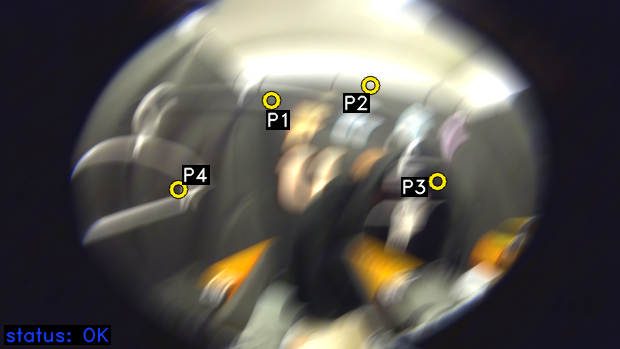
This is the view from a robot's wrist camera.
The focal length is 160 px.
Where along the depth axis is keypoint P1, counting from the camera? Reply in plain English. Looking through the camera, keypoint P1 is about 0.178 m away.
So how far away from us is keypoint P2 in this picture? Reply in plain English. Looking through the camera, keypoint P2 is about 0.931 m away.
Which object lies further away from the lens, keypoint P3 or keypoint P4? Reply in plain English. Out of keypoint P3 and keypoint P4, the one further from the camera is keypoint P4.
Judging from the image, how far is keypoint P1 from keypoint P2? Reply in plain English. Going straight from keypoint P1 to keypoint P2 covers 1.130 m.
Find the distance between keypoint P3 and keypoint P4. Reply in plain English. The estimated distance from keypoint P4 to keypoint P3 is 0.978 m.
